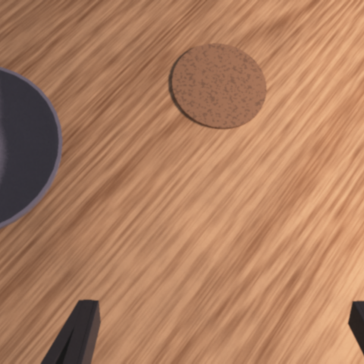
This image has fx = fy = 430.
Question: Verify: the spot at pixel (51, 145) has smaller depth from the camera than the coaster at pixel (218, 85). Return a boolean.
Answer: True

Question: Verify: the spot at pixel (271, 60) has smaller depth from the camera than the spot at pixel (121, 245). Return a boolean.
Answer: False

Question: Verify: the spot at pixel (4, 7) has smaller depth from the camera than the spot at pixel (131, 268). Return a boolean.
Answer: False

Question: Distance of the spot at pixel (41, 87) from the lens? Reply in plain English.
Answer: Maybe 43.9 cm.

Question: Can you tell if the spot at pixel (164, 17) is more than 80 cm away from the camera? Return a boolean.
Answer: False

